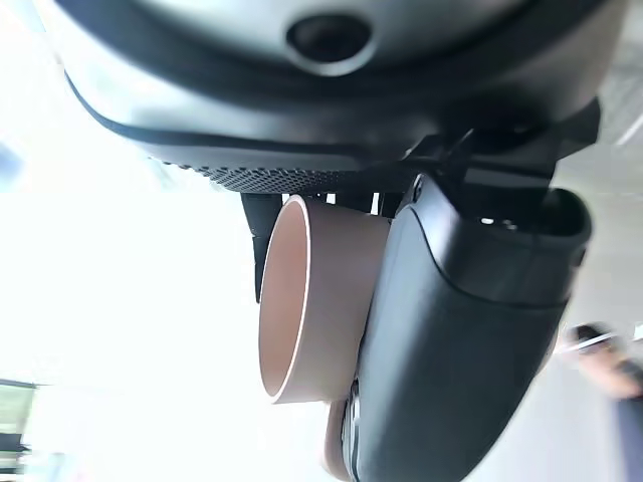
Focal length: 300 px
Q: Please determine how far apart point [498, 261] and point [484, 283] are. Measure in cm. Number only.
A: 0.5
Q: distance camera point [498, 261]
Measure in cm. Number only.
A: 5.6
Q: What is the range offset of point [398, 202] behind point [420, 360] in cm? Number only.
A: 5.4
Q: Could you estimate how far point [376, 335] is from the camera in cm? Number only.
A: 7.9
Q: Would point [222, 121] be more than 8 cm from the camera in this shot? (yes/no)
A: No.
